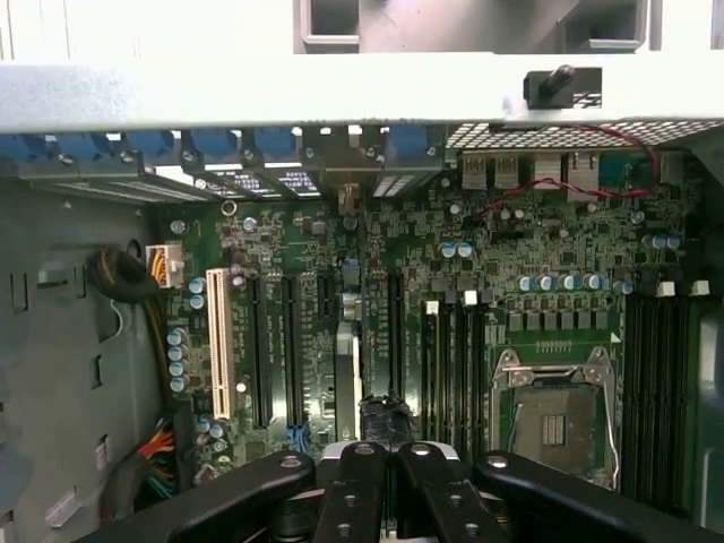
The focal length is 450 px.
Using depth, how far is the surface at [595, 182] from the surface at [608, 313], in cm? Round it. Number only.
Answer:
8
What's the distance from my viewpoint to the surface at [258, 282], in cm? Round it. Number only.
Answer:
25
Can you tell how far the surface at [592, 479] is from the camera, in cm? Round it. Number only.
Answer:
27
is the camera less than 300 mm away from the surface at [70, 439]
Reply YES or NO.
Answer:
YES
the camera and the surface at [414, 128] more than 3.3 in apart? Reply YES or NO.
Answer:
YES
